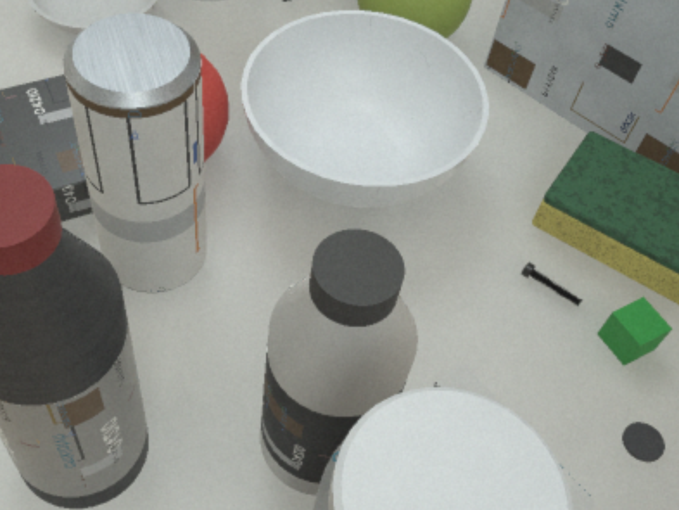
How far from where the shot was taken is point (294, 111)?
0.486 meters

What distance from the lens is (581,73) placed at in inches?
19.40

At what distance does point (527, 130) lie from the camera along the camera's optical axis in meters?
0.512

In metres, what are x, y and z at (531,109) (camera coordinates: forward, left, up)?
(0.523, -0.116, 0.088)

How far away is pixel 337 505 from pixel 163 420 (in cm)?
18.7

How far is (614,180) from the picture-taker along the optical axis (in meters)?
0.458

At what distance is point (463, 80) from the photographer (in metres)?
0.469

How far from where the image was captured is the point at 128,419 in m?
0.318

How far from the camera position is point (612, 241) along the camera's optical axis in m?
0.443

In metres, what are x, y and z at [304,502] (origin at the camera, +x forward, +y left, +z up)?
(0.364, 0.015, -0.107)

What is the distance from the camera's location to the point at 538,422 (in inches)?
15.72

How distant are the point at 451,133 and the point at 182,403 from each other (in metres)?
0.210

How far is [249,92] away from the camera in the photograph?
1.462ft

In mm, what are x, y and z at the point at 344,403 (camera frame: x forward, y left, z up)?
(292, -2, -51)
